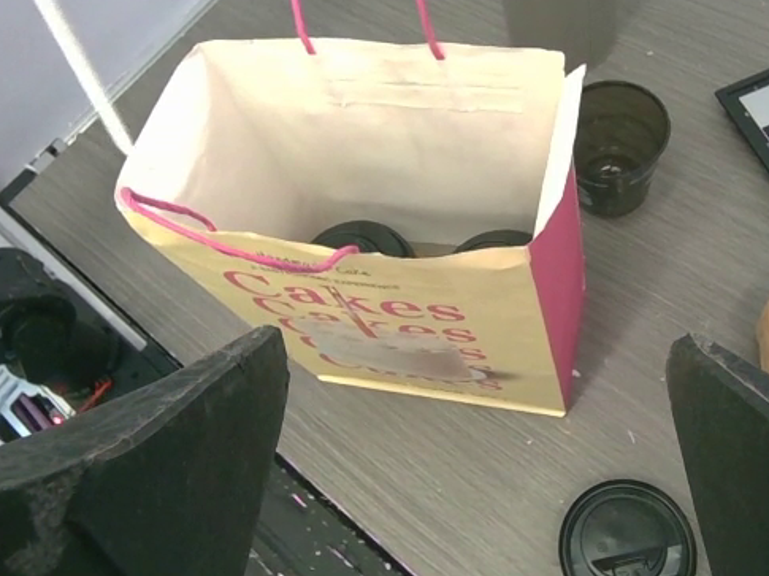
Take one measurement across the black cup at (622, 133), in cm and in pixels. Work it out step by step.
Actual span ≈ 10.8 cm
Edge pixels: (610, 216), (630, 82)
Apparent span = √((630 − 610)² + (216 − 82)²) = 135 px
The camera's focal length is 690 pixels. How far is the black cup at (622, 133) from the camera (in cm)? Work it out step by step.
Depth = focal length × actual span ÷ apparent span = 690 × 10.8 ÷ 135 = 55.2 cm
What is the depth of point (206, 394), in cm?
10.7
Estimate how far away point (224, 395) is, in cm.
11.4
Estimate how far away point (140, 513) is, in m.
0.087
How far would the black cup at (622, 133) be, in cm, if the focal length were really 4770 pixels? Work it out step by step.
Depth = focal length × actual span ÷ apparent span = 4770 × 10.8 ÷ 135 = 381.6 cm
